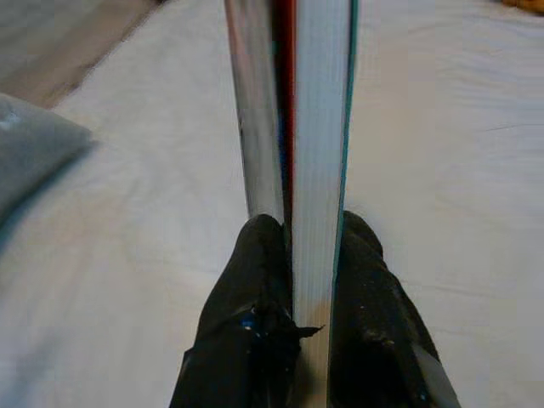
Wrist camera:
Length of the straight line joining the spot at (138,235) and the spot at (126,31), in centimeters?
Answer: Estimated: 72.5 cm.
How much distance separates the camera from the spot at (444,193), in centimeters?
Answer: 31.5 cm.
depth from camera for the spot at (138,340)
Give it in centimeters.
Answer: It's roughly 26.0 cm from the lens.
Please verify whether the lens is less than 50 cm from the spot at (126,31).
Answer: no
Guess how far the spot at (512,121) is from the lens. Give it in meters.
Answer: The depth is 0.371 m.
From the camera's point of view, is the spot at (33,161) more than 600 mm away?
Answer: no
